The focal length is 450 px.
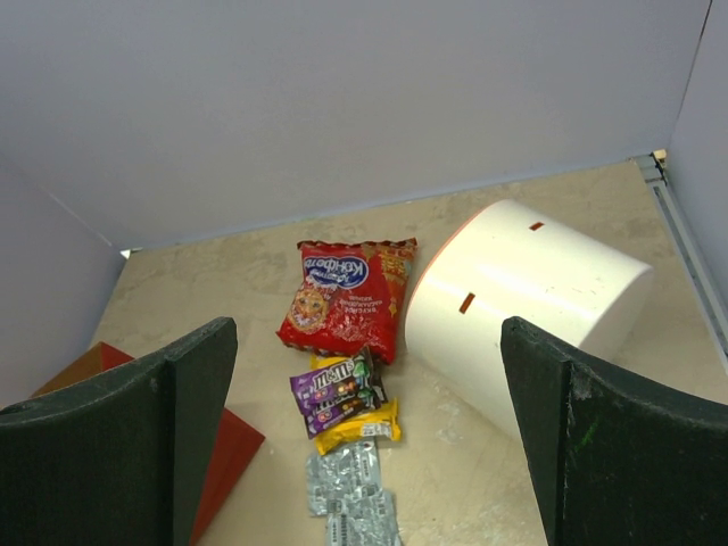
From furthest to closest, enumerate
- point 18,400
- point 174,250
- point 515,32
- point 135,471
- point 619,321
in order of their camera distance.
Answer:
point 174,250 > point 18,400 > point 515,32 > point 619,321 > point 135,471

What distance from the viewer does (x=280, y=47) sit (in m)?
0.657

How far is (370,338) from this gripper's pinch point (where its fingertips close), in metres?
0.535

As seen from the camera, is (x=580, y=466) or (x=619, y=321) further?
(x=619, y=321)

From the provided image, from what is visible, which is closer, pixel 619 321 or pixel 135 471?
pixel 135 471

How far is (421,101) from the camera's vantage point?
2.364ft

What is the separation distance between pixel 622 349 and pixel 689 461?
620 mm

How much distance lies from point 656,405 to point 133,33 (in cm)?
79.9

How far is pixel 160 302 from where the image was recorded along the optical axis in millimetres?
940

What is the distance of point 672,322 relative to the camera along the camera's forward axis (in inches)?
23.71

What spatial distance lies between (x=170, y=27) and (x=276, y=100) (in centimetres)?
17.9

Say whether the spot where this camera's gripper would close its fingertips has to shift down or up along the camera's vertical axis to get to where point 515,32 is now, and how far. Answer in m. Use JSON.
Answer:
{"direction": "up", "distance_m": 0.364}

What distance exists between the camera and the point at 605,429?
0.084 m

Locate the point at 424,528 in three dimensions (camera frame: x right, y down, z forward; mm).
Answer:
(67, 313, 557)

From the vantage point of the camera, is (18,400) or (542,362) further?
(18,400)

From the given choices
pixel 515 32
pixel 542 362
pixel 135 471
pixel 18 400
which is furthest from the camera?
pixel 18 400

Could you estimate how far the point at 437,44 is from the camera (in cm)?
64.4

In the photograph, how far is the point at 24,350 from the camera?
2.769 ft

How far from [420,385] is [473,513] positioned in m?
0.184

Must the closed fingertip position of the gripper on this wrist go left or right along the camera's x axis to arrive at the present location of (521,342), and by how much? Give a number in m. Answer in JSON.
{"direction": "right", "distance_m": 0.045}

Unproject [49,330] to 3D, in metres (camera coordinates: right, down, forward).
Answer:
(-0.655, 0.104, 0.896)

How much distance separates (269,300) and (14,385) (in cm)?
49.4

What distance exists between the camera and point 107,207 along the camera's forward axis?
3.167 feet

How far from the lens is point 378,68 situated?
2.226ft

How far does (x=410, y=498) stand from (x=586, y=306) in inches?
13.93

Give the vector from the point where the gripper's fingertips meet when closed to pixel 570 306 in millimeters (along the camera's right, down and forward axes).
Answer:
(178, 9, 245)

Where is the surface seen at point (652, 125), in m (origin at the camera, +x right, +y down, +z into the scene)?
(0.466, -0.254, 0.732)
